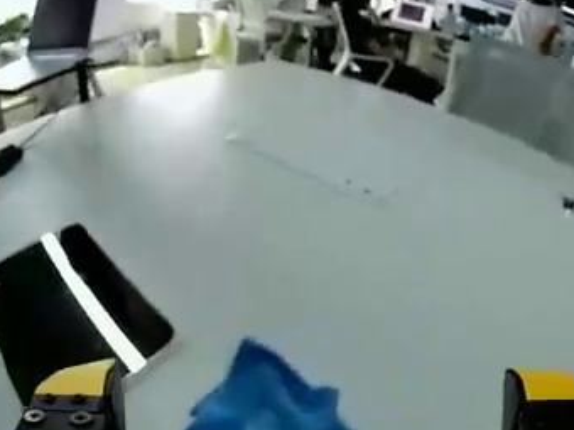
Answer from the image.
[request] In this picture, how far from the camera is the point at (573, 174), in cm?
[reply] Approx. 67.8 centimeters.
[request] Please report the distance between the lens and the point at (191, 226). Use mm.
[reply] Approx. 414 millimeters.
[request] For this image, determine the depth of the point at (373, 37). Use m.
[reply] Approx. 2.114 meters.
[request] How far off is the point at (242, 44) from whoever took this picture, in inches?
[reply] Approx. 144.4 inches.
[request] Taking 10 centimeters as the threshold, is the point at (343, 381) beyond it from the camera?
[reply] Yes.
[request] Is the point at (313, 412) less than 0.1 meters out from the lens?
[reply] No.
